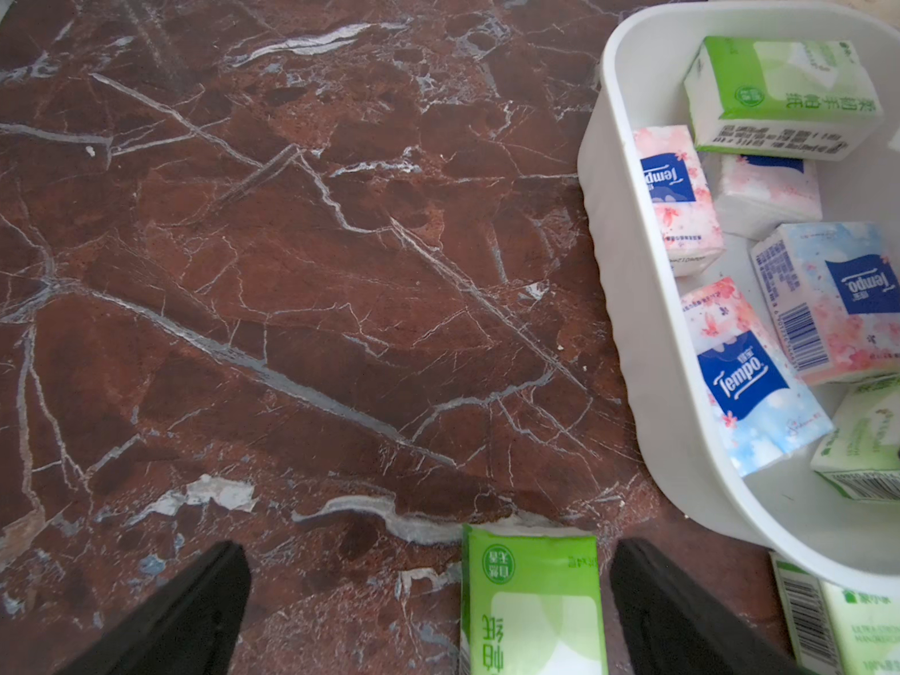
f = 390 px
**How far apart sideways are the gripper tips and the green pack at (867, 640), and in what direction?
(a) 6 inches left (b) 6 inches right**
(b)

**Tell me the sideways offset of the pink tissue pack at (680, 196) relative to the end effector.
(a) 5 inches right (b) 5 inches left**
(a)

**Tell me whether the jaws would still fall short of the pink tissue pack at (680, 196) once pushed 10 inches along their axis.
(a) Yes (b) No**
(b)

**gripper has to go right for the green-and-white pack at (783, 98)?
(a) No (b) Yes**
(b)

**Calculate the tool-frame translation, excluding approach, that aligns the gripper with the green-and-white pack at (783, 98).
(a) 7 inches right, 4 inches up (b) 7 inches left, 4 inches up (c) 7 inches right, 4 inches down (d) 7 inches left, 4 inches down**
(a)

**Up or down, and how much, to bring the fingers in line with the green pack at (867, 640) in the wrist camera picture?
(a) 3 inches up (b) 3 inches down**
(b)

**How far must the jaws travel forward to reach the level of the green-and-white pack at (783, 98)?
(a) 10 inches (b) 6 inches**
(b)

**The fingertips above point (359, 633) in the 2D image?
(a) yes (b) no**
(a)

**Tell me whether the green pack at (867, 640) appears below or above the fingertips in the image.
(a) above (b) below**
(b)

